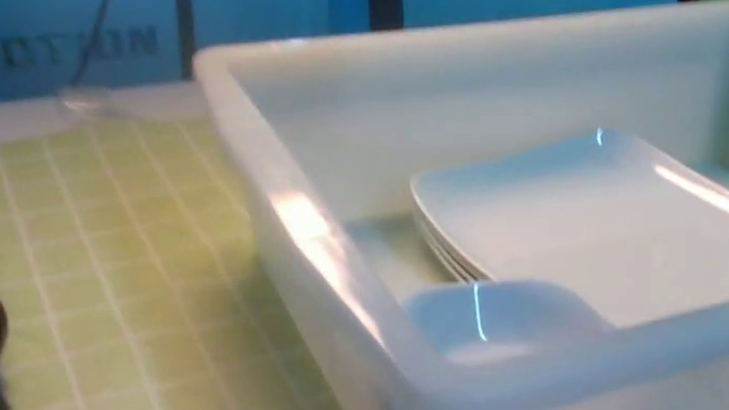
In this image, is the spot at 260,70 over 300 millimeters away from the camera? Write 1 for yes and 0 for no.
1
In this image, is the spot at 64,41 over 500 millimeters away from the camera? Write 1 for yes and 0 for no.
1
In this image, is the spot at 324,44 over 500 millimeters away from the camera? Write 1 for yes and 0 for no.
1
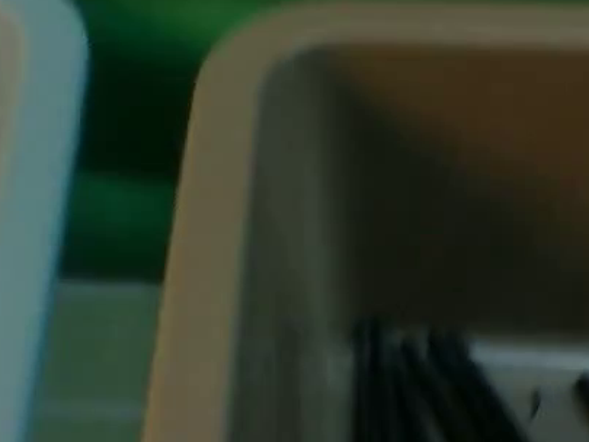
In this image, is the spot at 367,319 over 220 millimeters away from the camera? Write 1 for yes and 0 for no.
1
In this image, is the spot at 336,340 over 100 millimeters away from the camera? Write 1 for yes and 0 for no.
1
In this image, is the spot at 284,114 over 150 millimeters away from the camera? Write 1 for yes and 0 for no.
1
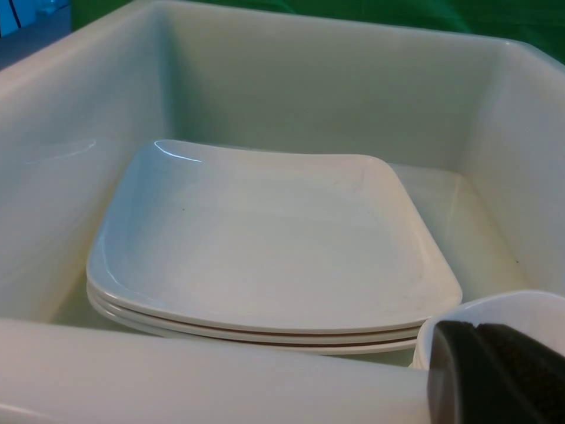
In this image, is the spot at 444,353 over 47 millimeters away from the camera? Write 1 for yes and 0 for no.
1
In this image, is the spot at 474,75 over 300 millimeters away from the camera? Write 1 for yes and 0 for no.
1
In this image, is the spot at 547,159 over 200 millimeters away from the camera? Write 1 for yes and 0 for no.
1
